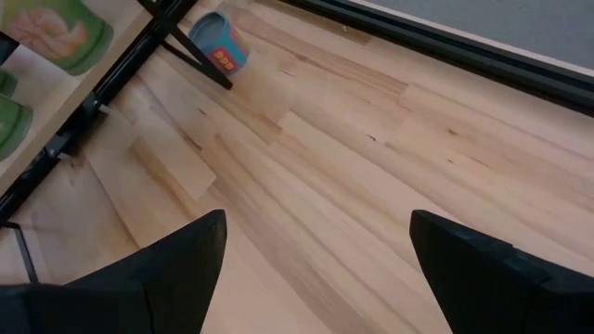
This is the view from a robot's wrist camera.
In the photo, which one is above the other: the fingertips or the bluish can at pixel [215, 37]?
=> The bluish can at pixel [215, 37] appears above the fingertips in the photo.
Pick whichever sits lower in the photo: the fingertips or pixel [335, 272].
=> In the photo, pixel [335, 272] appears lower than the fingertips.
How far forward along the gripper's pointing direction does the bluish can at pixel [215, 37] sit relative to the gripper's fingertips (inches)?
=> The bluish can at pixel [215, 37]: 12.9 in.
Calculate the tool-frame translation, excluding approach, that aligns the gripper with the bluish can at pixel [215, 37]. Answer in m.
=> Shift 0.113 m to the left and 0.079 m up.
